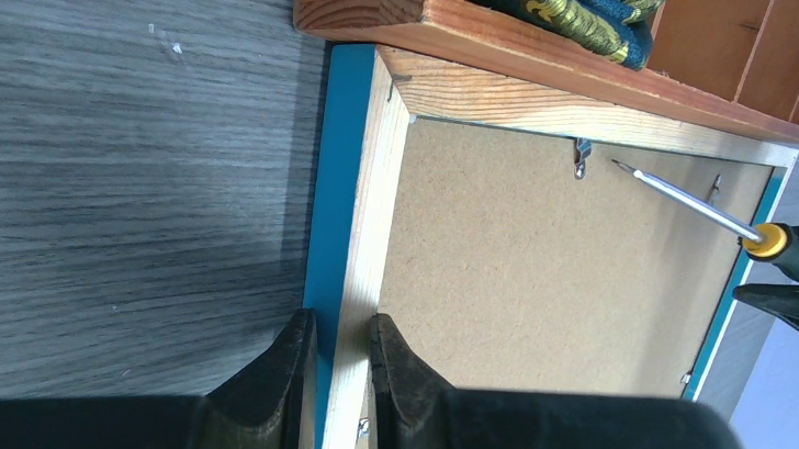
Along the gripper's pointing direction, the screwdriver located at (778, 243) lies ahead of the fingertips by 8.5 cm.
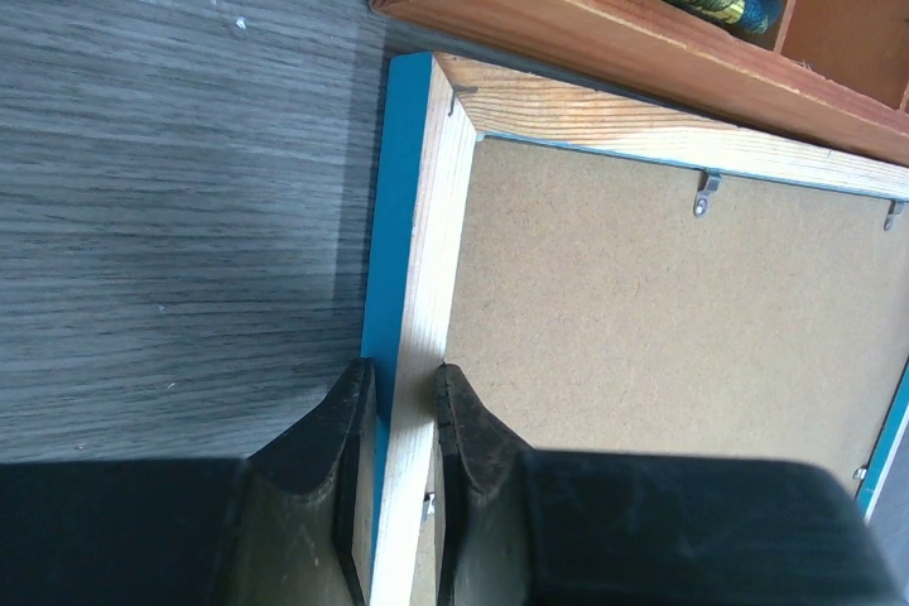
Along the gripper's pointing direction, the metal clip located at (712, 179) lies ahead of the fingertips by 7.7 cm.
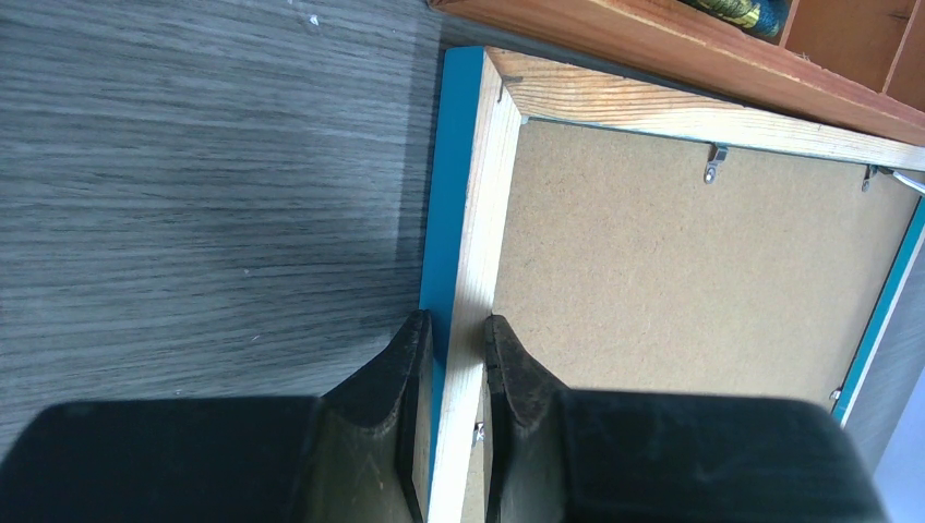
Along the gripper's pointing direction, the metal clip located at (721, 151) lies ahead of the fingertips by 8.1 cm.
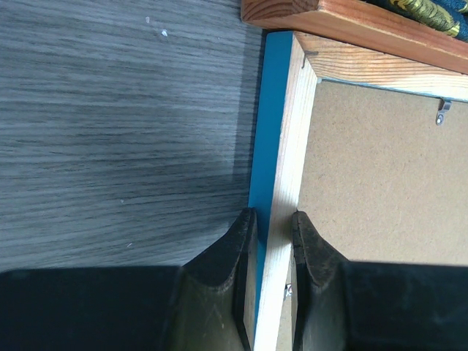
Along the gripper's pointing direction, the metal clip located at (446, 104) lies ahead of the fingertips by 8.0 cm.
